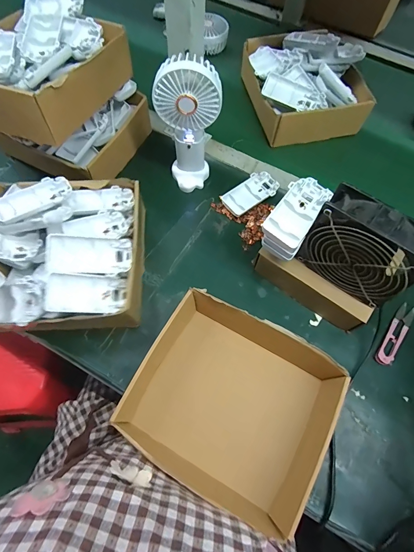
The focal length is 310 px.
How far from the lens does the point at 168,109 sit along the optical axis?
412 millimetres

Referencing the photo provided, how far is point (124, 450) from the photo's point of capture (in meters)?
0.34

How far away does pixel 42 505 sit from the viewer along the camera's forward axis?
9.03 inches

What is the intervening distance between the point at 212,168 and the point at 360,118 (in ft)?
0.94

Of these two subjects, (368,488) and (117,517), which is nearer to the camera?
(117,517)

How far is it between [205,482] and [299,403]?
0.490 ft

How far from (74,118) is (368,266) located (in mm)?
451

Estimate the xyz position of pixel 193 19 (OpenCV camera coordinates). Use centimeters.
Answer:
(-1.7, -31.7, 38.5)

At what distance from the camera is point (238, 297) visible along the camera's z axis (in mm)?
461

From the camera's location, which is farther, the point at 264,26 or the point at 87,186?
the point at 264,26

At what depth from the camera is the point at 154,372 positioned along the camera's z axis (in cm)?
41.1

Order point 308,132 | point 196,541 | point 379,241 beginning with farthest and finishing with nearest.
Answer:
point 308,132 → point 379,241 → point 196,541

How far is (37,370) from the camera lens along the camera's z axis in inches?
26.43

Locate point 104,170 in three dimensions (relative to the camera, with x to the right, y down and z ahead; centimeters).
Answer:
(-16.2, -16.7, 49.3)

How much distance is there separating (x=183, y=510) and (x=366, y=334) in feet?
1.06

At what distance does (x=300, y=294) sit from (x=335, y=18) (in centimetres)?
68.7

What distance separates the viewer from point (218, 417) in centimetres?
41.0

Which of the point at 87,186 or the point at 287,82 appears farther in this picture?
the point at 287,82

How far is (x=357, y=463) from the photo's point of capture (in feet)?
1.24

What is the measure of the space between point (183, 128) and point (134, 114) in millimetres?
113

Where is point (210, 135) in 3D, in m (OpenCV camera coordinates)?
(0.007, -0.255, 0.566)

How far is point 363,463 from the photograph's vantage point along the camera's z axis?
0.38 meters

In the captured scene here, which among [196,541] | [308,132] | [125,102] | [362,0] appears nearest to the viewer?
[196,541]
